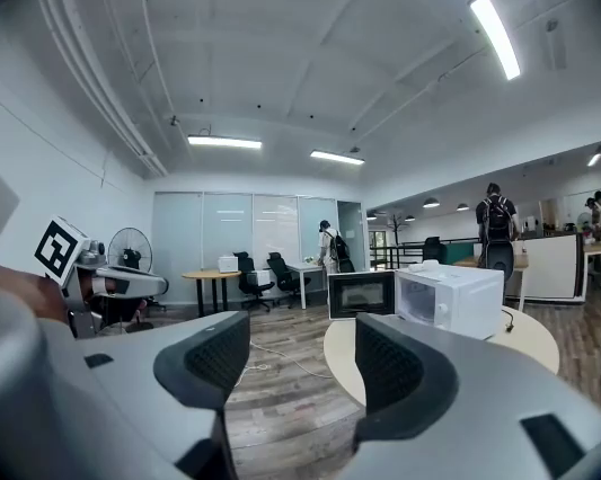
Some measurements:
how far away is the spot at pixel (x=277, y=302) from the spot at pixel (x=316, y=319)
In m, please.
1.114
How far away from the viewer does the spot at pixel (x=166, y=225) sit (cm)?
309.9
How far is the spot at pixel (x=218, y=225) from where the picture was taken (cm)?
351.4
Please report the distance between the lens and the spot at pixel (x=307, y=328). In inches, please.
90.6
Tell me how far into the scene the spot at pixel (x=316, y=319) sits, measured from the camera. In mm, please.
2596
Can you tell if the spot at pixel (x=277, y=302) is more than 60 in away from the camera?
yes
